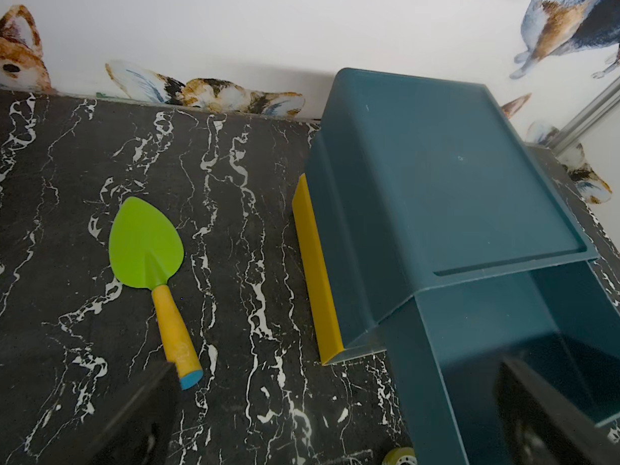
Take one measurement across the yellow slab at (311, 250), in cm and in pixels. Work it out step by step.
True size ≈ 19.5 cm
Endpoints: (298, 183), (333, 357)
Size in the image = √((333 - 298)² + (357 - 183)²) = 177 px
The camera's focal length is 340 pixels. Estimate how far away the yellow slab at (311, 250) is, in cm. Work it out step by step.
Depth = focal length · true size / size in the image = 340 · 19.5 / 177 = 37.5 cm
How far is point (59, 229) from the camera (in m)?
0.37
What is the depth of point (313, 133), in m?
0.57
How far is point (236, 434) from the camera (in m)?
0.32
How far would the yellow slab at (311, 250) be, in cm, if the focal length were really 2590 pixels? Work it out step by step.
Depth = focal length · true size / size in the image = 2590 · 19.5 / 177 = 285.3 cm
